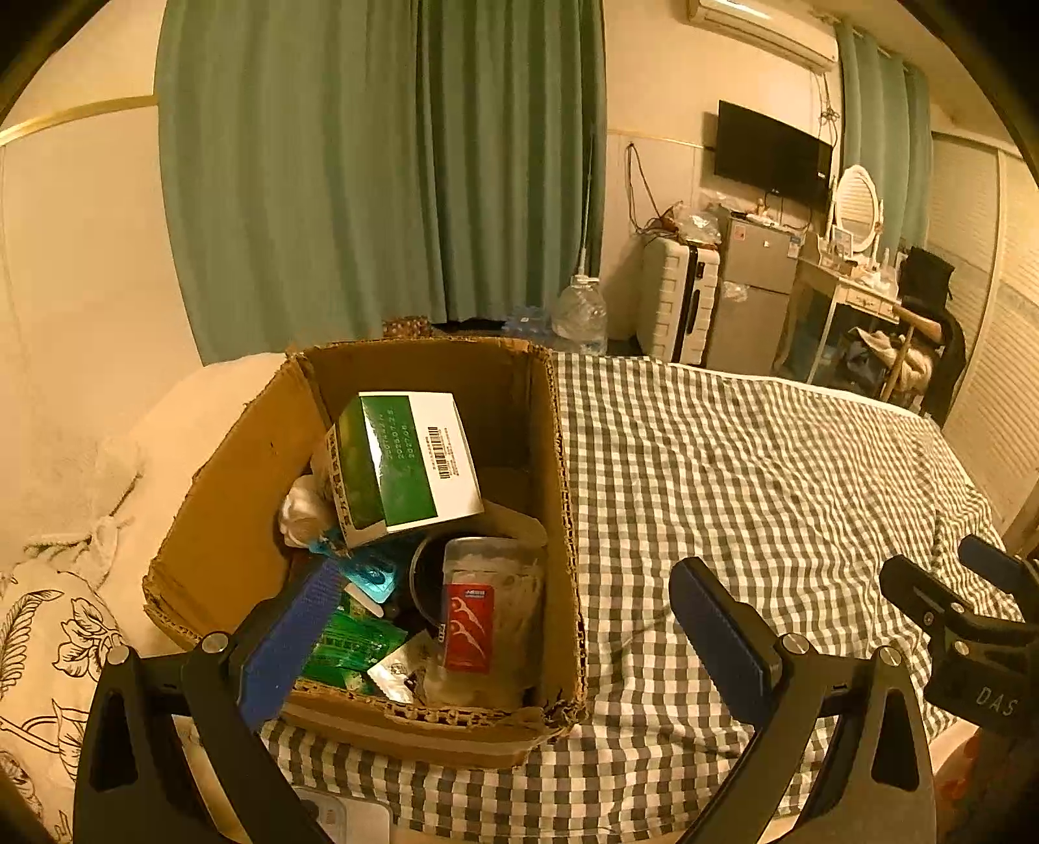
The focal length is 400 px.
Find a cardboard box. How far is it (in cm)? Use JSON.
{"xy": [221, 558], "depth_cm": 21.3}
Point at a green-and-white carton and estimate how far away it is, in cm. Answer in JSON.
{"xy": [398, 464], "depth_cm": 23.4}
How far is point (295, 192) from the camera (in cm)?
80.6
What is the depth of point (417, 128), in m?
1.479
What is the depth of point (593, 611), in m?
0.289
